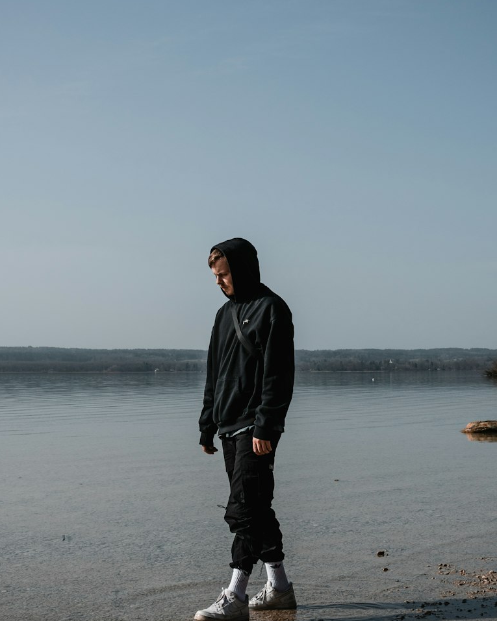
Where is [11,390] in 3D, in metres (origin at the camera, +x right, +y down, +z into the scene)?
(-10.51, 3.58, 34.50)

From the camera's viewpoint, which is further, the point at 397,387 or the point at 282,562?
the point at 397,387

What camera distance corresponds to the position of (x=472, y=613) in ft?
14.3

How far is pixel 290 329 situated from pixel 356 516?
323 cm

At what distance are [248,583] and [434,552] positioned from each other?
1.61 m

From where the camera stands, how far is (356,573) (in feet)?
17.4

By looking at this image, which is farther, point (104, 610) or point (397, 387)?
point (397, 387)

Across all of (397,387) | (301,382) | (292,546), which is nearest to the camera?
(292,546)

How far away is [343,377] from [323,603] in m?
55.3

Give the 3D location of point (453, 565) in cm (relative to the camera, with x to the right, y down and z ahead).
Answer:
(144, 179, 546)

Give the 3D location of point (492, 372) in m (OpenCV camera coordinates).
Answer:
(20.42, 5.28, 66.08)

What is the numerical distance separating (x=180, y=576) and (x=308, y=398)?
23.3 metres

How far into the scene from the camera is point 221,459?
1141 centimetres

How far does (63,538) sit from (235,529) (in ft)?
7.65

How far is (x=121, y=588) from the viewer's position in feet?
16.1

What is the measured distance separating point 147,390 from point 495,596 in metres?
32.2

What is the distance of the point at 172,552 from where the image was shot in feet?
19.2

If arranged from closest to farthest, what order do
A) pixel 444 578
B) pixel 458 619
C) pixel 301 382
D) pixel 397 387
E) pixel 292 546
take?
pixel 458 619
pixel 444 578
pixel 292 546
pixel 397 387
pixel 301 382

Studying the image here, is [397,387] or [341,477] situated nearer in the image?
[341,477]

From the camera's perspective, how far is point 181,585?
4.98m

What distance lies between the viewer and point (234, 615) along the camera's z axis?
4.28 meters

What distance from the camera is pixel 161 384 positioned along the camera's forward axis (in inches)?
1742

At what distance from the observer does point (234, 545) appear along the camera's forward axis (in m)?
4.58
